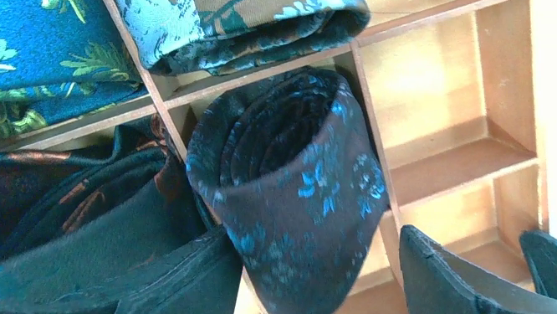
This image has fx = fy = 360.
Q: From the wrist camera, does the thin divider at pixel (160, 103) show up left or right of the gripper?
A: left
Q: Relative to the hand, does the wooden tray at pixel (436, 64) fall on the left or right?
A: right
Q: What forward distance along the gripper's axis separates the fingertips from the wooden tray in cm? No need to be exact. Say it as you would aloud.
A: eleven centimetres
Q: find the forward offset of the thin divider at pixel (160, 103) from the fingertips along the gripper's pointing direction
(Unit: cm) No need to be exact. Say it as you would aloud.
A: four centimetres
